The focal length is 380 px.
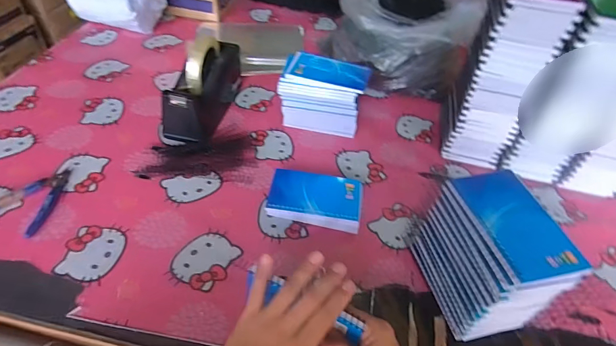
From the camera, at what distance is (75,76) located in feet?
2.539

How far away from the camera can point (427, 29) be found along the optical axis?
670 millimetres

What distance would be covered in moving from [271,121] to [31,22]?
6.787 ft

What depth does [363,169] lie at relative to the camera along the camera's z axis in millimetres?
645

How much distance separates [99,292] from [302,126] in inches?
16.24

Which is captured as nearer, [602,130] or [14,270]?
[14,270]

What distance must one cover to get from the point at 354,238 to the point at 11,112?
0.655m

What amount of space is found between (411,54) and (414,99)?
0.105 meters

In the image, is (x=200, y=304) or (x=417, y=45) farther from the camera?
(x=417, y=45)

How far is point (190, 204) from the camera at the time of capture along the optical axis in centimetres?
56.4

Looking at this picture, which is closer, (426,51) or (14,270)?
(14,270)

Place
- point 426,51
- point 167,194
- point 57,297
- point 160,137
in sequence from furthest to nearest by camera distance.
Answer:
1. point 426,51
2. point 160,137
3. point 167,194
4. point 57,297

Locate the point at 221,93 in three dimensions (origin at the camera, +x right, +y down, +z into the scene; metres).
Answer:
(-0.160, -0.146, 0.696)

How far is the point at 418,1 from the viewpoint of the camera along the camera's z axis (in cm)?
78.1

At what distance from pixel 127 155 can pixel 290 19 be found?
0.641 meters

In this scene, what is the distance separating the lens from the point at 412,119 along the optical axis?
761mm

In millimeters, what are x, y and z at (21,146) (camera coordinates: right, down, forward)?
(-473, -44, 624)

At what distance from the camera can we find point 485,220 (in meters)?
0.385

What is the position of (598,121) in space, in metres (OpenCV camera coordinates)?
(0.434, -0.076, 0.565)

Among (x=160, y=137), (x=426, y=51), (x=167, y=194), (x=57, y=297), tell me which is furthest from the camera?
(x=426, y=51)

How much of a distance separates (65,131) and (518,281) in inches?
27.89

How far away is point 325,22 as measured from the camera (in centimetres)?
106.4

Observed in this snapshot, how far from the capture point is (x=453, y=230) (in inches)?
16.65
